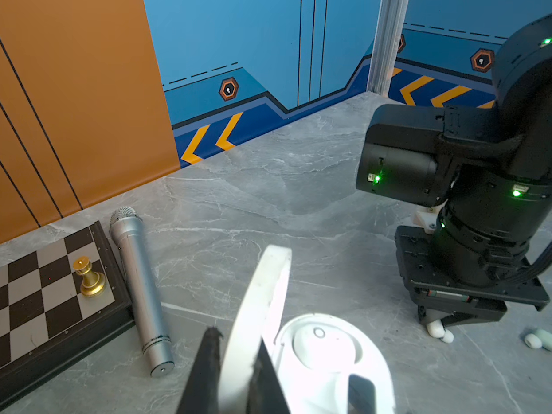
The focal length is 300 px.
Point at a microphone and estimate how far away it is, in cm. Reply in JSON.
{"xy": [126, 223], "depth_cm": 43.2}
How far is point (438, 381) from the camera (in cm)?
28.9
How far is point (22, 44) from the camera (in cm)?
41.0
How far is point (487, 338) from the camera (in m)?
0.31
